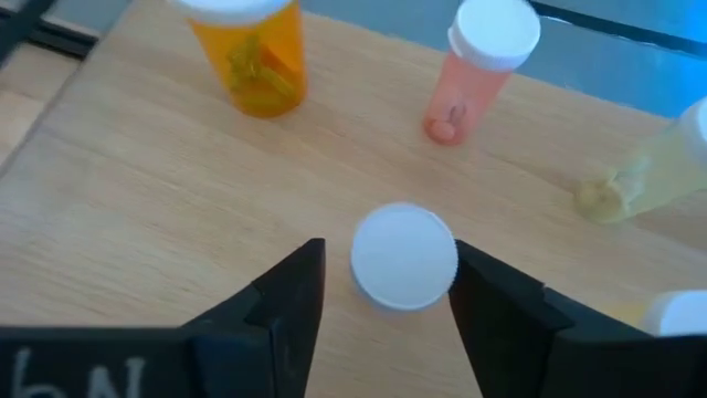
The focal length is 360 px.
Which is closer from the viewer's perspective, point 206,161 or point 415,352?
point 415,352

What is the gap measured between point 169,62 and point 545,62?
132.2 centimetres

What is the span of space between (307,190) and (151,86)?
92mm

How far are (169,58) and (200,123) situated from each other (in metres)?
0.04

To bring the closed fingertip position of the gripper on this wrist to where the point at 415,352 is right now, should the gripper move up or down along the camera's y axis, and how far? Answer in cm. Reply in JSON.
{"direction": "down", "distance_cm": 3.8}

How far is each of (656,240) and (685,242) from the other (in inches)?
0.49

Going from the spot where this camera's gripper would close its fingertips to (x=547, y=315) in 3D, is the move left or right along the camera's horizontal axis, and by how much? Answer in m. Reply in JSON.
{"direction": "right", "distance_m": 0.024}

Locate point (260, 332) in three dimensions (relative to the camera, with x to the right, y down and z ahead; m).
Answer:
(-0.015, 0.021, 0.056)

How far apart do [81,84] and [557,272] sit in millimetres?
229

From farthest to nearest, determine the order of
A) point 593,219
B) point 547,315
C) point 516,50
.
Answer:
point 593,219
point 516,50
point 547,315

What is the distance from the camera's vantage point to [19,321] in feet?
0.43

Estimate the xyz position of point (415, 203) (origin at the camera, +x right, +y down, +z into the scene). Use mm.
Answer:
(27, 2, 152)

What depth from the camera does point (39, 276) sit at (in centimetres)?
13.7

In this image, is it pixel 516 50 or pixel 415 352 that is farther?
pixel 415 352

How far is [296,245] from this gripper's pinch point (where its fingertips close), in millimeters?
49

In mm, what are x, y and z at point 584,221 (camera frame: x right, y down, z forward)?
(99, 10, 152)

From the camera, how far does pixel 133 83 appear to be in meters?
0.17

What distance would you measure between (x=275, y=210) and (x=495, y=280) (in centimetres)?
9.7

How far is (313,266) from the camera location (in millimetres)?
84

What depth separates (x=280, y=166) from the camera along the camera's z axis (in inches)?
6.15

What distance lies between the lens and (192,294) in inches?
5.40

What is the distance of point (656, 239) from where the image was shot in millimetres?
151

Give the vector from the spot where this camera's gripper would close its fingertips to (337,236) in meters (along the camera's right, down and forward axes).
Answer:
(-0.017, -0.004, 0.037)

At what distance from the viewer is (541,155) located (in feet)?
0.53

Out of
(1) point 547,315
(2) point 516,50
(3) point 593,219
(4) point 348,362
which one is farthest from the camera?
(3) point 593,219

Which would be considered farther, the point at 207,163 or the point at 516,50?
the point at 207,163

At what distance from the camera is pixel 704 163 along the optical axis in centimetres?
10.2
